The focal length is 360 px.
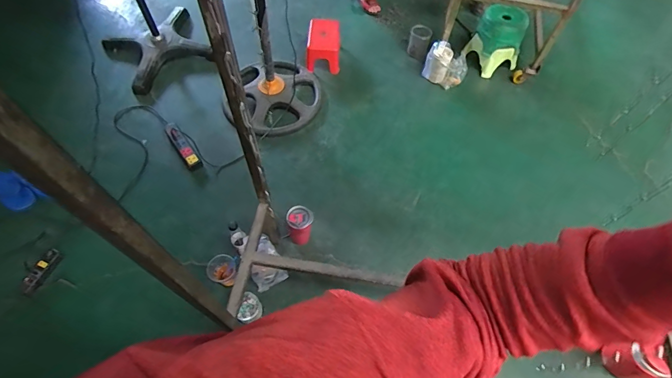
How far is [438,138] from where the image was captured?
172.2 centimetres

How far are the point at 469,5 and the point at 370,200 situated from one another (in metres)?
1.502

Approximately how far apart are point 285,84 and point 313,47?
11.28 inches

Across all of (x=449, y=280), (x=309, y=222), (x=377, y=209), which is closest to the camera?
(x=449, y=280)

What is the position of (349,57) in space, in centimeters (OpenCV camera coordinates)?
(7.8, -74.7, 206.7)

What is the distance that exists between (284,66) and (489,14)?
1054mm

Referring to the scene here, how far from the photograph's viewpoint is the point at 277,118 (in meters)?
1.682

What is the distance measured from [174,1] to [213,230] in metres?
1.676

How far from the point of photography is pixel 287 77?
1.719 m

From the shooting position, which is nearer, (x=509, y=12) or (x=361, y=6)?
(x=509, y=12)

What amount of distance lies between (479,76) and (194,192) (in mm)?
1576

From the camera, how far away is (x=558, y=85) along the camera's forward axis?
6.357ft

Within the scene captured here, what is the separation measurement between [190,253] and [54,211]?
0.473 m

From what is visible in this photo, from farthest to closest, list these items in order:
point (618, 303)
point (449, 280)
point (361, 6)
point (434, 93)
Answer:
point (361, 6) > point (434, 93) > point (449, 280) > point (618, 303)

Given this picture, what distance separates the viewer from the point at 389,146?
1.678m

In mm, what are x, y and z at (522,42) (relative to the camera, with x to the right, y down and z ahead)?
(960, -754, 1870)

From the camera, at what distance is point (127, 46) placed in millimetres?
1867

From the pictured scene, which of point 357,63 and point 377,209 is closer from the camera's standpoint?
point 377,209

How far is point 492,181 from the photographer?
1541 millimetres

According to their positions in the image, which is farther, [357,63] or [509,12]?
[357,63]

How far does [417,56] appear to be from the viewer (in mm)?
2027

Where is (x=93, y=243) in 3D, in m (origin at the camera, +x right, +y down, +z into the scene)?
(-0.849, 0.192, 1.272)

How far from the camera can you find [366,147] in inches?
66.19
